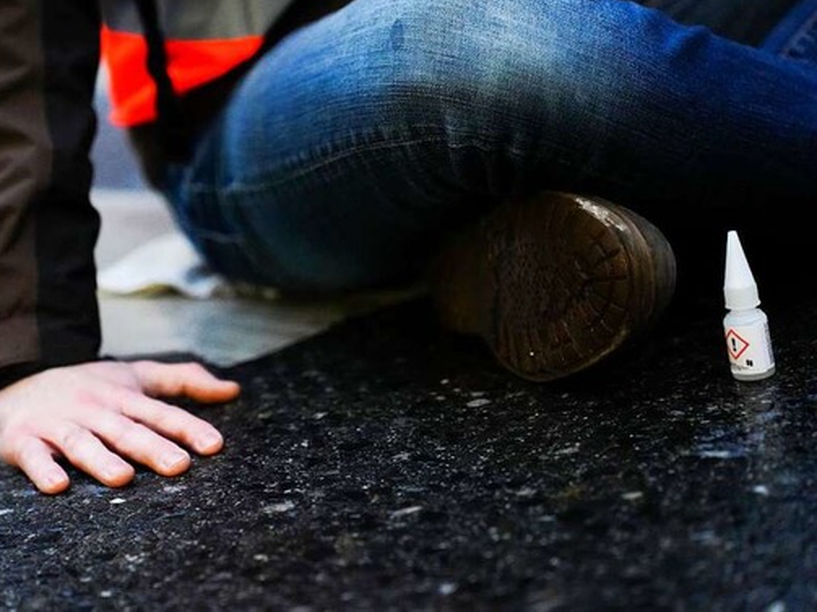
Between the white glue bottle located at (744,318) and the bottle nozzle cap located at (738,276), which object is physically bigger?
Answer: the white glue bottle
The brown leather shoe located at (554,283) width (metres)? No need to be exact.
Answer: 0.1 metres
Confirm or deny: the bottle nozzle cap located at (738,276) is wider than 0.007 metres. True or false?
Answer: true
Does the white glue bottle located at (744,318) have a width larger than 0.013 metres? True or false?
Answer: true
